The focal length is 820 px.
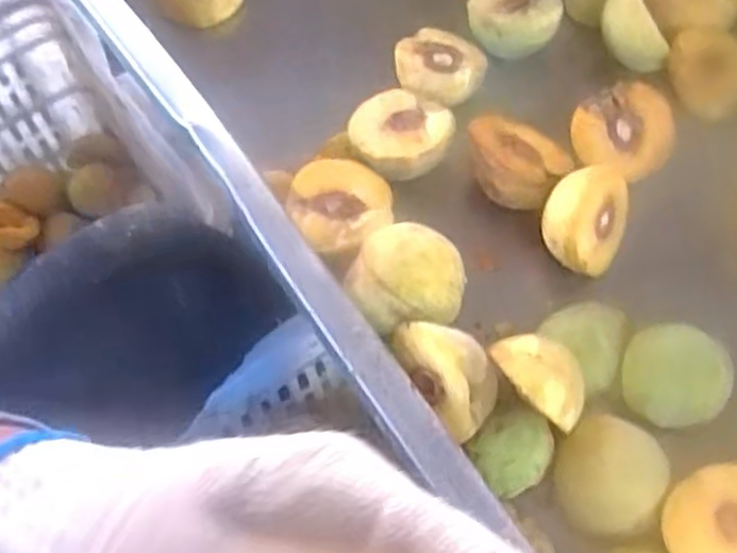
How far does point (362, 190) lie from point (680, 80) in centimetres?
23.2

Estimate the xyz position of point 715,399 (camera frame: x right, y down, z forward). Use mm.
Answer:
(178, 63, 410)

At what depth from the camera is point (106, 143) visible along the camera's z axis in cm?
94.1

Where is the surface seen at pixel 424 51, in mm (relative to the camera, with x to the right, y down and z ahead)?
(37, -144, 524)

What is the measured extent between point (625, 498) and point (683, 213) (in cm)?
20.3

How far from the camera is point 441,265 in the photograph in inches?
16.51

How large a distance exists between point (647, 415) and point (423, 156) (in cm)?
19.2

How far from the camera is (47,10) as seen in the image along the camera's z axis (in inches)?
30.30

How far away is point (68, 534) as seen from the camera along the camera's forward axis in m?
0.16

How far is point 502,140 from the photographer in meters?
0.49

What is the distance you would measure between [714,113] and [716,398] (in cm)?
21.5

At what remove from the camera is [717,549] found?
1.185ft

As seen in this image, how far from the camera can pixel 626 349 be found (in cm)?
43.0

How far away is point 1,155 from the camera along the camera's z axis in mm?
890

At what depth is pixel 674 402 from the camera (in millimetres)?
414

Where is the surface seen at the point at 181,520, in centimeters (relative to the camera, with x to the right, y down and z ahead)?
(-3.2, 4.3, 14.4)

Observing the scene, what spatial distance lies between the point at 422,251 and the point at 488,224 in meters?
0.12
